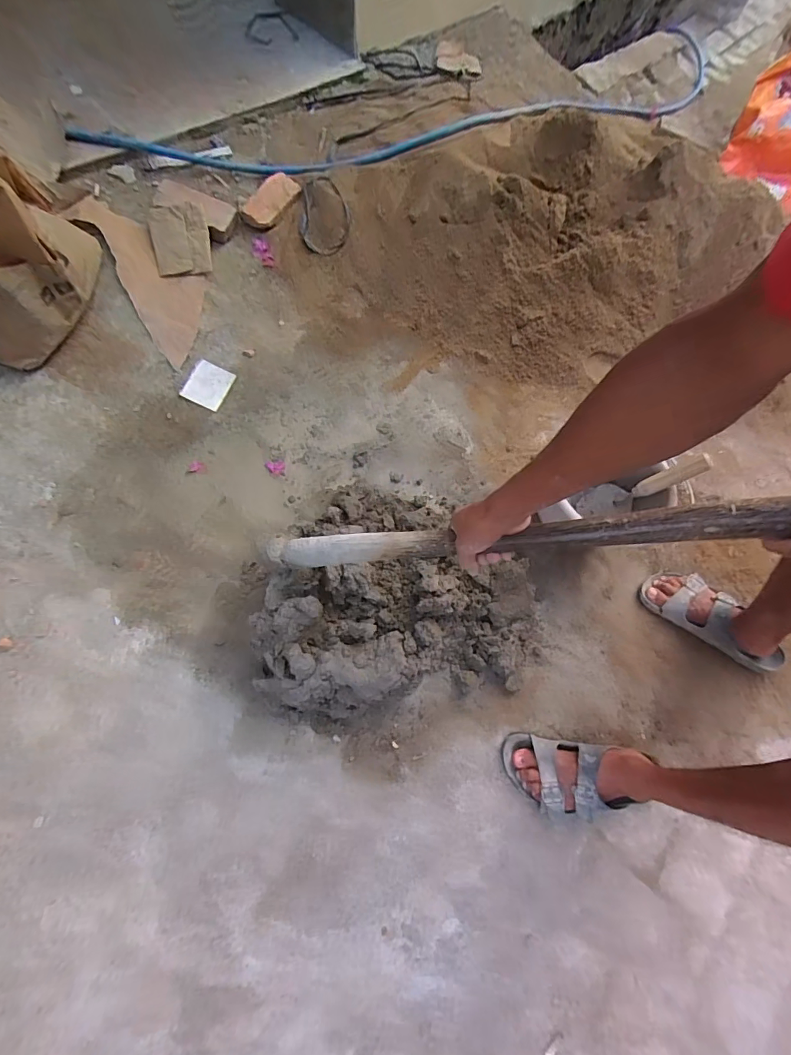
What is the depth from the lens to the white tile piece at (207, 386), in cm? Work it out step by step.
Edges: (218, 366), (197, 405)
Physical size across the view ≈ 10.6 cm
Apparent size = √((218 − 197)² + (405 − 366)²) = 44 px
Focal length ≈ 440 px
Distance = focal length × physical size / apparent size = 440 × 10.6 / 44 = 106.0 cm
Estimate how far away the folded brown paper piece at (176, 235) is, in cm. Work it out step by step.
Edges: (179, 203), (179, 276)
Physical size across the view ≈ 18.0 cm
Apparent size = 276 − 203 = 73 px
Distance = focal length × physical size / apparent size = 440 × 18.0 / 73 = 108.5 cm
